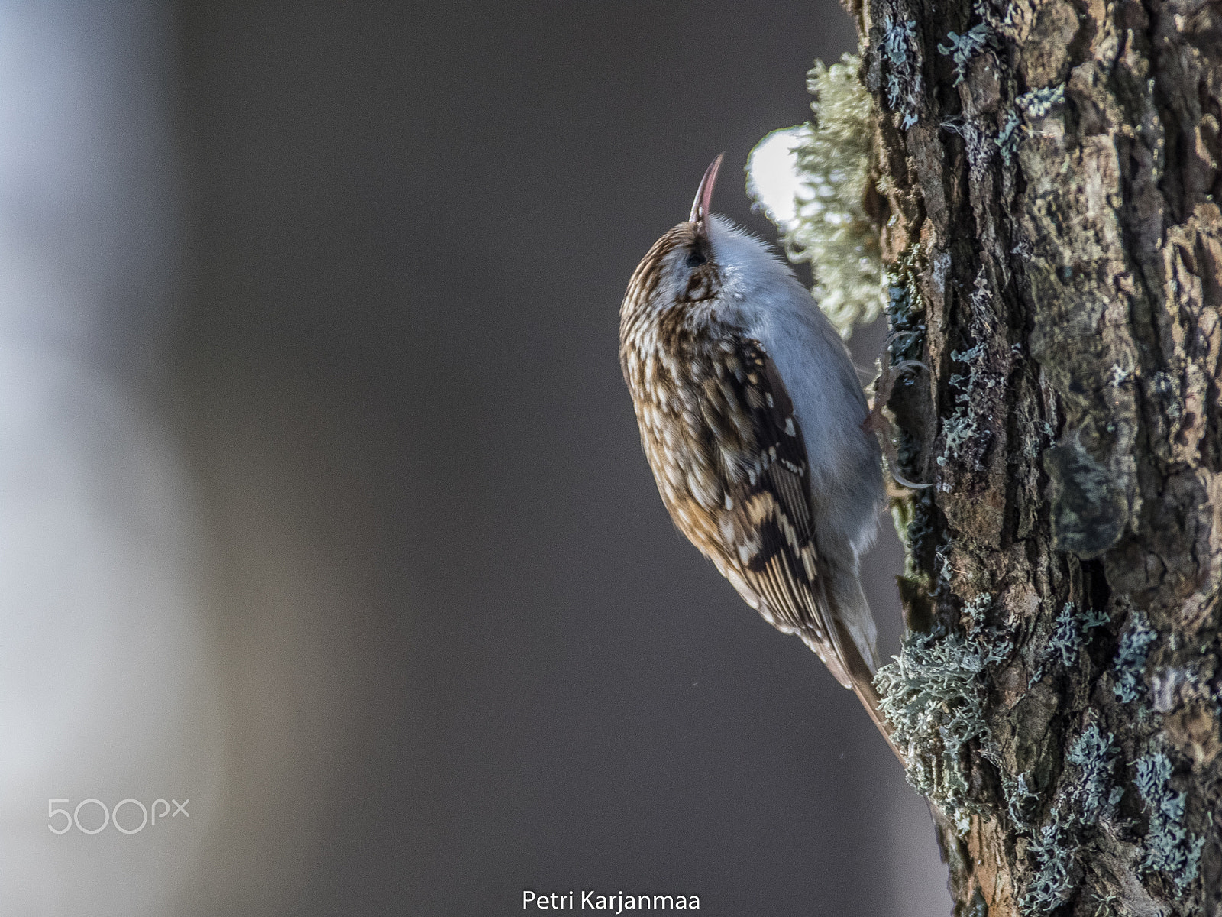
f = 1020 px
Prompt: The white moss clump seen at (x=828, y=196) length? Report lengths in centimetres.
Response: 5.5

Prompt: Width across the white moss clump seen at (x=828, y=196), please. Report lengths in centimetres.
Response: 2.2

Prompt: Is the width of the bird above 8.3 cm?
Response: Nope.

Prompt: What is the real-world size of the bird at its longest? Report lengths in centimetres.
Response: 12.3

